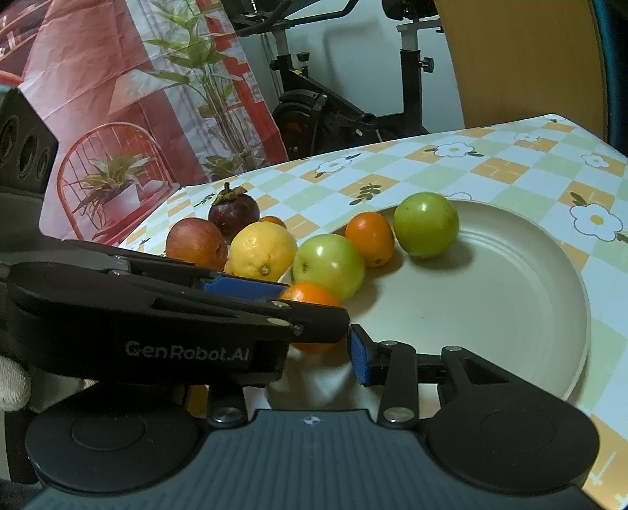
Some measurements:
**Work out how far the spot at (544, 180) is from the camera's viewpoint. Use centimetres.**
Around 22.0 centimetres.

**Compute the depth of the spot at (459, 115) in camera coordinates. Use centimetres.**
About 96.6 centimetres from the camera.

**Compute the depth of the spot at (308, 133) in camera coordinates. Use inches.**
Its depth is about 46.7 inches.

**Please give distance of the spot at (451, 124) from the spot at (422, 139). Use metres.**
Around 0.820 metres.

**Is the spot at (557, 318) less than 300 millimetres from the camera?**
yes

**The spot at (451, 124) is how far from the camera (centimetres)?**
I'd say 101.4 centimetres.

